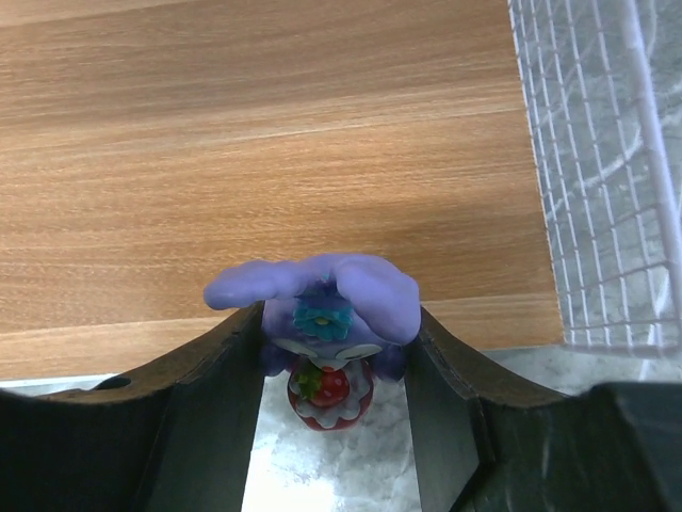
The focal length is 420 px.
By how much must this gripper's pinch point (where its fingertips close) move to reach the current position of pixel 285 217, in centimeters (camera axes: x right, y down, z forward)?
(-2.1, -3.4, 2.4)

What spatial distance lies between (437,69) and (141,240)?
14.6 cm

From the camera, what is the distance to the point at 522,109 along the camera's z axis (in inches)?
6.76

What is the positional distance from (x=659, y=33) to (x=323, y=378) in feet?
0.688

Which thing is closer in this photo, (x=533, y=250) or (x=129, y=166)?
(x=533, y=250)

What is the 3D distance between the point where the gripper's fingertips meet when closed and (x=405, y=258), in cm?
3.6

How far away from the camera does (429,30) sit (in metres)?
0.183

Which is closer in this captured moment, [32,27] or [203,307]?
[203,307]

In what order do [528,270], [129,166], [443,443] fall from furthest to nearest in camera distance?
[129,166] > [528,270] > [443,443]

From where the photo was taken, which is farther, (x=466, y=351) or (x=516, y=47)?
(x=516, y=47)

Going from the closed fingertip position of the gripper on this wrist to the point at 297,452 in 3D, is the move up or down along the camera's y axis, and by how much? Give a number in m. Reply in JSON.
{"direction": "down", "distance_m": 0.062}

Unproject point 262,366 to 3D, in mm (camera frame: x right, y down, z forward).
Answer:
(-26, 34, 126)

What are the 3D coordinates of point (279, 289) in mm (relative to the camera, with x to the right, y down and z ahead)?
(-16, 8, 99)

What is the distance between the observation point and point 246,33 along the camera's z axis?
0.191 meters

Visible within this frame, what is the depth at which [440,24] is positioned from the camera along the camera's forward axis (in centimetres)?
18.3

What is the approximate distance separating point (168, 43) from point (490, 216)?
0.543 feet

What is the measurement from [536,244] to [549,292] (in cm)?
1.9

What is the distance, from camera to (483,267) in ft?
0.533

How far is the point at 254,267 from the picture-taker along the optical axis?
0.098m

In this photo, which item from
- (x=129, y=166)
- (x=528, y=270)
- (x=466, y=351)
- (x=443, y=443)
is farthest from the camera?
(x=129, y=166)

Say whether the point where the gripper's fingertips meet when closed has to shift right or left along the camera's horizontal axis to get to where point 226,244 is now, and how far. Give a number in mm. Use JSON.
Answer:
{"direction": "left", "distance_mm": 46}

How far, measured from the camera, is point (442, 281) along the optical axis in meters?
0.163

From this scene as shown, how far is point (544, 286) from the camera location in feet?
0.521

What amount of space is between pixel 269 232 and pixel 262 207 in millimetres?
11

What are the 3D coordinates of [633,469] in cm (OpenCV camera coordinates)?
(2.1, 1.6, 3.0)

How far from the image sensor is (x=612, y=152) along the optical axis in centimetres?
17.7

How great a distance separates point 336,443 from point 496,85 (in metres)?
0.161
